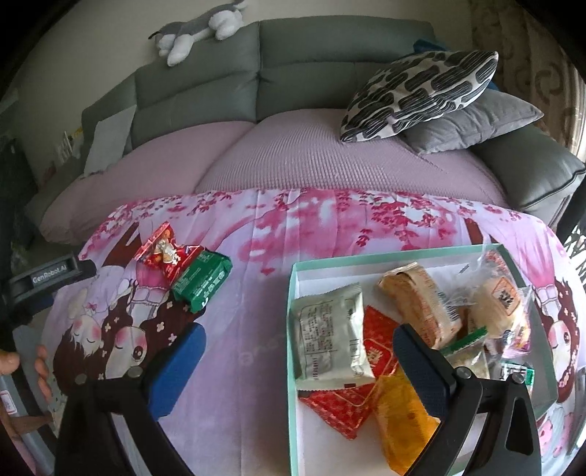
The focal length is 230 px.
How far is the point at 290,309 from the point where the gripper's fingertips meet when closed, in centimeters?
7.3

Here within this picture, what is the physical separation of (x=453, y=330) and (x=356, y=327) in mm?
95

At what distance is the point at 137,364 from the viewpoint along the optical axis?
0.201m

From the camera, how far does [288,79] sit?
68.3cm

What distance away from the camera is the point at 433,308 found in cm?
16.9

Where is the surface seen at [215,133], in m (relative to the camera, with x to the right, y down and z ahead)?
(-0.299, -0.456, 0.696)

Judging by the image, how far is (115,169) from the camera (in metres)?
0.689

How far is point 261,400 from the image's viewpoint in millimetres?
177

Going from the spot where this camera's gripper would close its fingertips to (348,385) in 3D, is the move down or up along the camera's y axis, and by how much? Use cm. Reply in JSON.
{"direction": "down", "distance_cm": 6.7}

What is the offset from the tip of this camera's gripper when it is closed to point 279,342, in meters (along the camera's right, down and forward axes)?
(-0.018, 0.047, 0.084)

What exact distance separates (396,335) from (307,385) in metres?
0.104

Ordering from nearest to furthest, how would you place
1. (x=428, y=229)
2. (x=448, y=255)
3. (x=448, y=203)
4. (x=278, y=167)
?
(x=448, y=255), (x=428, y=229), (x=448, y=203), (x=278, y=167)

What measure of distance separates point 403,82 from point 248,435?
61.3 centimetres

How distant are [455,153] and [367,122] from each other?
0.228m

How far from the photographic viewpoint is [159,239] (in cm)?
27.6

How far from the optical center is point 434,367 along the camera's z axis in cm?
6.7

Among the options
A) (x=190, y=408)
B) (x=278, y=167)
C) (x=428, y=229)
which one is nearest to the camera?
(x=190, y=408)

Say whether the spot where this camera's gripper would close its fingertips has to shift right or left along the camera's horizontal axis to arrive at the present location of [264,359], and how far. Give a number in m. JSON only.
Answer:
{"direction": "left", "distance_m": 0.033}

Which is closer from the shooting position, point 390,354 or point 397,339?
point 397,339

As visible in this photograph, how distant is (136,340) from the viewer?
0.221 m

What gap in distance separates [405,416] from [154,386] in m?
0.157

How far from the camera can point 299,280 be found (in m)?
0.251

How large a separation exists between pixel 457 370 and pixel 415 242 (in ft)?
0.772

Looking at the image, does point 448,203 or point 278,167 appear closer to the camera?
point 448,203

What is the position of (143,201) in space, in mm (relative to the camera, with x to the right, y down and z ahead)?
(-364, -136, 433)

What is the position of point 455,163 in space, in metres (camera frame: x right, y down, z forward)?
(0.352, -0.212, 0.378)

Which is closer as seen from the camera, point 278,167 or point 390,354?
point 390,354
